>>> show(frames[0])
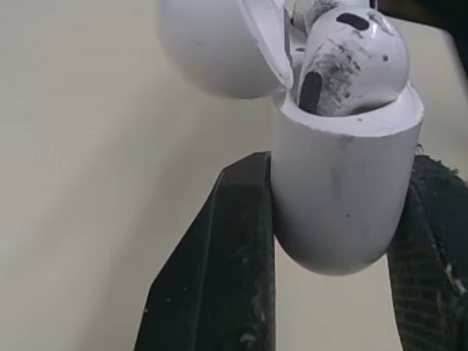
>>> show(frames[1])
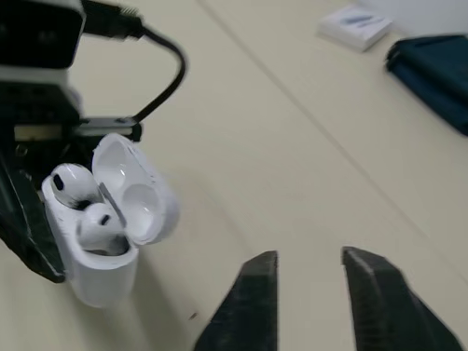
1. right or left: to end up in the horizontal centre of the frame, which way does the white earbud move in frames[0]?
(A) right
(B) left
B
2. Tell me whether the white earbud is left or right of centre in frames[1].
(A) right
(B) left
B
